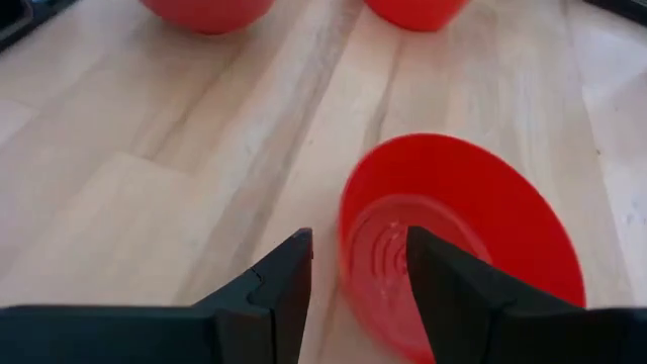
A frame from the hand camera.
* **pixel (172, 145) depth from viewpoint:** 18.6 cm.
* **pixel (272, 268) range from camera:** 7.5 cm.
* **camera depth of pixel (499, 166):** 18.1 cm.
